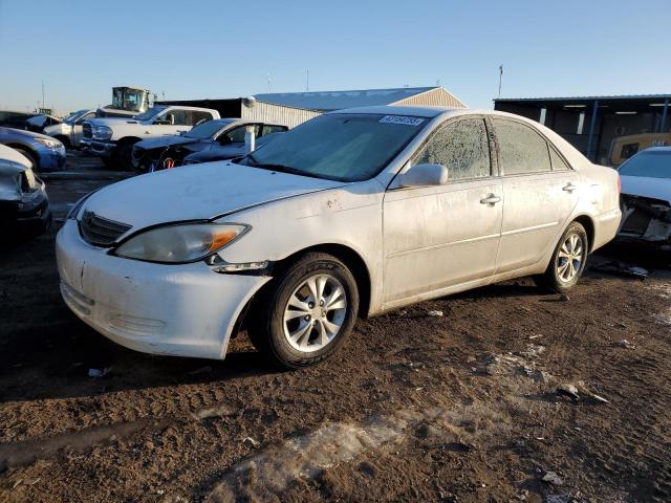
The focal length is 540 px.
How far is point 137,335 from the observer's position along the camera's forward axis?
2850 mm

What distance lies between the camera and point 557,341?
406 cm

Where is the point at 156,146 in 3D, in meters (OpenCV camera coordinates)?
(-4.07, -2.40, 12.37)

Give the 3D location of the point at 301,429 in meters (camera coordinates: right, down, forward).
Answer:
(-0.17, 0.88, 2.68)

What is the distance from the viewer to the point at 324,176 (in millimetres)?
3631

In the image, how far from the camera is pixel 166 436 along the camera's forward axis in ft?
8.43

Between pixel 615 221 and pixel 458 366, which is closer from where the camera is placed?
pixel 458 366

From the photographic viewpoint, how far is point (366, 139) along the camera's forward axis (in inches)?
157

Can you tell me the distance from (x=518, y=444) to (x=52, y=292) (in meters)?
3.67

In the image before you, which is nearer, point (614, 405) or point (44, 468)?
point (44, 468)

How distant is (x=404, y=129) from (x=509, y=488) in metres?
2.51

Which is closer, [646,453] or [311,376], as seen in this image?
[646,453]

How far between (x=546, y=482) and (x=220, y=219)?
2019 mm

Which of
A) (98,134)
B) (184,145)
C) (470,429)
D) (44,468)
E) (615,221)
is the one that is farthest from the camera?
(98,134)

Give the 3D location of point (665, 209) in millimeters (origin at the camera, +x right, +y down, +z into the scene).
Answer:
(3913, -504, 6449)

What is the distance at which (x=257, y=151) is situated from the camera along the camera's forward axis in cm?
448

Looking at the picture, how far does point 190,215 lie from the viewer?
2.95 m

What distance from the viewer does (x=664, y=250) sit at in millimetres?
6445

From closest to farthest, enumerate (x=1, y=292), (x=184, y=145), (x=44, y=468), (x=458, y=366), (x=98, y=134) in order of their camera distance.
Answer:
1. (x=44, y=468)
2. (x=458, y=366)
3. (x=1, y=292)
4. (x=184, y=145)
5. (x=98, y=134)

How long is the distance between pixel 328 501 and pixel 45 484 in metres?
1.14

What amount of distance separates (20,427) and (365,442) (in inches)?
64.4

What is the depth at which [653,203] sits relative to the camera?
21.5 ft

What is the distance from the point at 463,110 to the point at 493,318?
1692 millimetres
